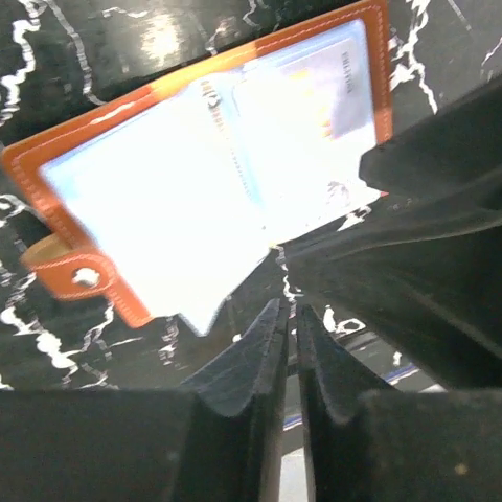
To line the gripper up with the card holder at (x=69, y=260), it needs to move 3.2 in left.
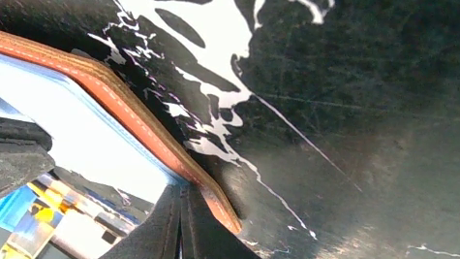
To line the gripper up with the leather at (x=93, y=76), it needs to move 0.8 in left.
